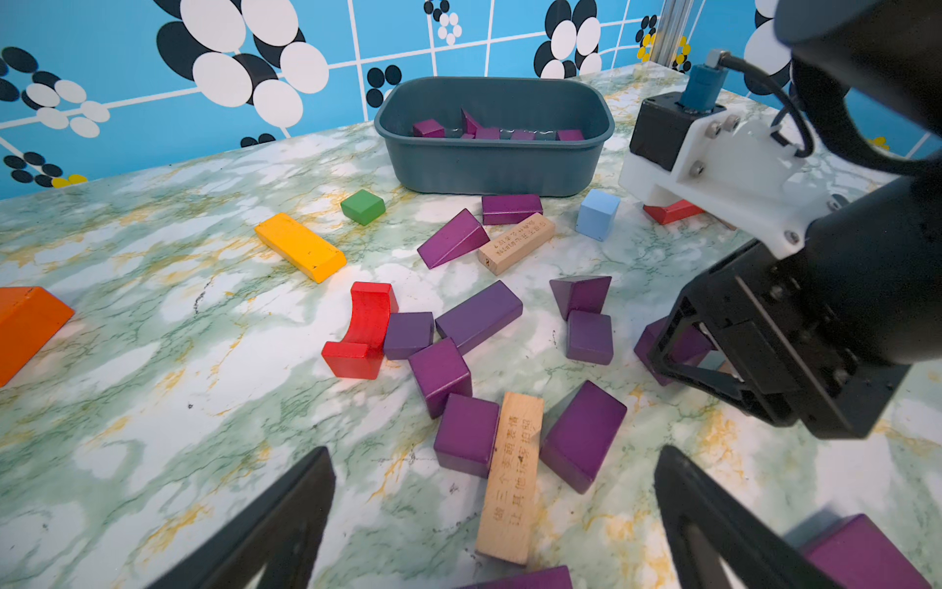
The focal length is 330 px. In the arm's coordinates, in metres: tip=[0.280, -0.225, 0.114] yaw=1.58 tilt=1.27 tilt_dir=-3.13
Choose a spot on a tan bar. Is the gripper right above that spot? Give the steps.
Tan bar: at (511, 474)
Where the gripper would land: (485, 532)
Gap right in the image ≈ 0.014 m
Gap up in the image ≈ 0.024 m
Image right, in the arm's axes = (cos(yaw), sin(yaw)) = (cos(1.58), sin(1.58)) = (-0.009, 1.000)
Image up, in the arm's axes = (-sin(yaw), cos(yaw)) = (-1.000, -0.009)
Move = gap right × image right + gap up × image up = 0.014 × (-0.009, 1.000) + 0.024 × (-1.000, -0.009) = (-0.024, 0.014) m
Target = tip + move = (0.280, -0.225) + (-0.024, 0.014) = (0.256, -0.211) m
Distance to move = √((-0.024)² + 0.014²) = 0.028 m
Lined up (within 0.02 m)? 0.028 ≥ 0.02, so no
